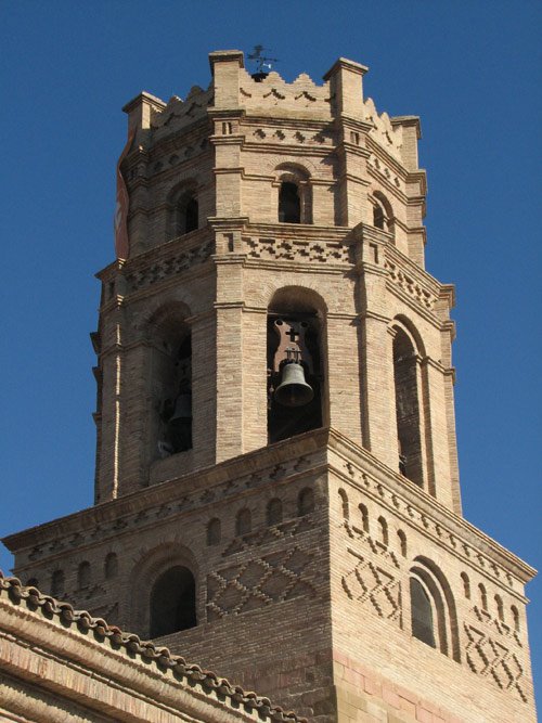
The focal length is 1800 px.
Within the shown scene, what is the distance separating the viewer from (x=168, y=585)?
23.4 metres

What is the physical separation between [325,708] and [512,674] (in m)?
4.32

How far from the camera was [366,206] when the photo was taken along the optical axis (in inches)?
1038

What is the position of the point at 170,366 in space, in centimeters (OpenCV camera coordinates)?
(-142, 8, 2553)

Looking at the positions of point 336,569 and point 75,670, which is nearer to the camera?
point 75,670

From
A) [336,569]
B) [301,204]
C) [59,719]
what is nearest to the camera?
[59,719]

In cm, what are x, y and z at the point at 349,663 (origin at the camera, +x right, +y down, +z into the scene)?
(92, 352, 2102)

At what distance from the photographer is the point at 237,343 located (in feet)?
79.3

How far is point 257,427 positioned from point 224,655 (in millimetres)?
3259

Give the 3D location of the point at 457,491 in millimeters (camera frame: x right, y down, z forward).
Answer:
(2585, 1798, 24922)

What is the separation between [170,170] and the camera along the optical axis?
89.5 feet

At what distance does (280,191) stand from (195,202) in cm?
138

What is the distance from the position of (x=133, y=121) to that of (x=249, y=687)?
10.5 m

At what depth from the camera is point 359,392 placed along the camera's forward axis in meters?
24.0

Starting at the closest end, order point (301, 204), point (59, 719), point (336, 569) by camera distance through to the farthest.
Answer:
point (59, 719) → point (336, 569) → point (301, 204)

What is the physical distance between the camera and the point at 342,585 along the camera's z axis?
21.6 meters

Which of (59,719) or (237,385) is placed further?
(237,385)

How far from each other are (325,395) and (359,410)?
1.75 ft

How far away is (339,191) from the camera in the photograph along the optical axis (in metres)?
26.3

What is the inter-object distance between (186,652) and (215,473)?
92.4 inches

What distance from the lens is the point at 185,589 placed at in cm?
2348

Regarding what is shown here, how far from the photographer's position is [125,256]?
2669 centimetres
